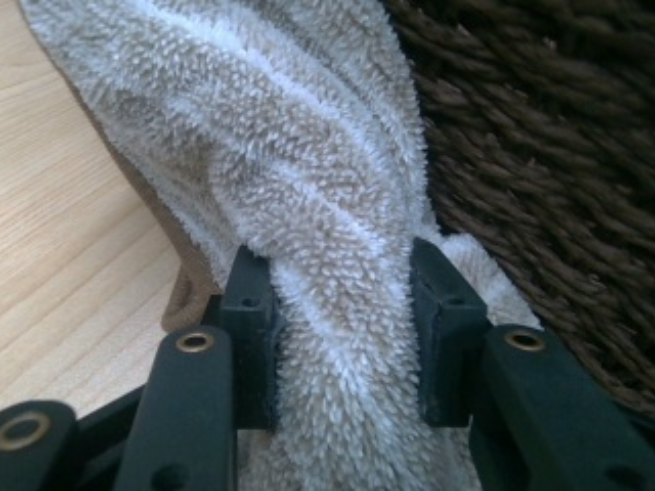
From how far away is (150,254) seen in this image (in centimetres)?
14.7

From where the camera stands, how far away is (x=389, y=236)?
85 millimetres

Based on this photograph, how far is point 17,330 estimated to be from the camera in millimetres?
132

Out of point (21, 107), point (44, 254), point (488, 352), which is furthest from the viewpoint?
point (21, 107)

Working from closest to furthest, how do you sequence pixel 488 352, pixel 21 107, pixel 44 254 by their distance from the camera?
pixel 488 352
pixel 44 254
pixel 21 107

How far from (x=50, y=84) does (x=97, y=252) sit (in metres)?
0.090

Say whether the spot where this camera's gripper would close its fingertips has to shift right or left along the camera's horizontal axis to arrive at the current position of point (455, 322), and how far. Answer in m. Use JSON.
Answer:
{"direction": "right", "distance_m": 0.021}

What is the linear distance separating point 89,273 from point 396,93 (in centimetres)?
11.3

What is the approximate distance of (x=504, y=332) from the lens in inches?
2.95

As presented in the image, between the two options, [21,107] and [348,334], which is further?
[21,107]

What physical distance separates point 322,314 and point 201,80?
0.048m

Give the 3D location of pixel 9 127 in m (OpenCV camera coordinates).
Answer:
(-0.129, -0.048, 0.169)

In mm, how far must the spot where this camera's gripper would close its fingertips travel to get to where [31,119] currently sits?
146

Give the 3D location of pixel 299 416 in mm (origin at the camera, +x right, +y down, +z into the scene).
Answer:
(-5, 28, 72)

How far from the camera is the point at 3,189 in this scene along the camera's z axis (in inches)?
6.11

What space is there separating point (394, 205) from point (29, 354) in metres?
0.120

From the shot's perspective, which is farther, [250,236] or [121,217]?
[121,217]

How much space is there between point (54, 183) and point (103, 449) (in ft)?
0.425

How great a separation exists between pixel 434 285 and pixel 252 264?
0.033m

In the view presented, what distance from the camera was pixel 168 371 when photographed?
0.062 meters

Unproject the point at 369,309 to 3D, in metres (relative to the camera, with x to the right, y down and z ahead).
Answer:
(0.007, 0.011, 0.079)

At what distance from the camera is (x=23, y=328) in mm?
132

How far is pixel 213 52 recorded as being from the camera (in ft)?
0.264

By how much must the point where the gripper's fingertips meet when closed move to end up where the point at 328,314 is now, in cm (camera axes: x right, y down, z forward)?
(0.0, 0.5, -3.6)

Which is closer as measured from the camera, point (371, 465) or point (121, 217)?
point (371, 465)

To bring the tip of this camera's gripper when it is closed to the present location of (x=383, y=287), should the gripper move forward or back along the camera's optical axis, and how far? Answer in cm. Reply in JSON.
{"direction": "back", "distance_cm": 3.3}

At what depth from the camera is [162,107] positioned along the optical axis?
82mm
